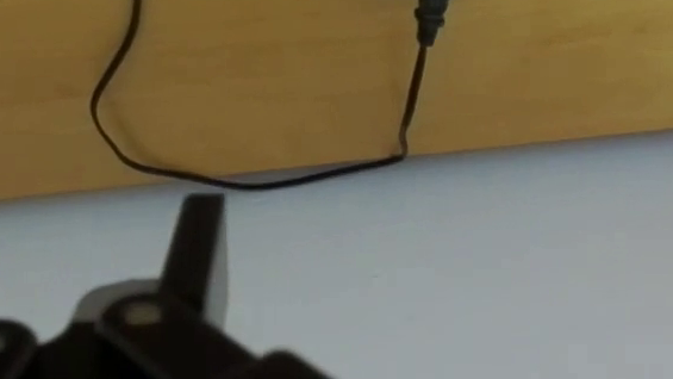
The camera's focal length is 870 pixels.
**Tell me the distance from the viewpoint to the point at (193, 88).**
52.3 cm

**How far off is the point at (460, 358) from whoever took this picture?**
55.4 cm

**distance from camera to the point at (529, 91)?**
54.6 cm

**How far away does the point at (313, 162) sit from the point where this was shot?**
60.3 cm

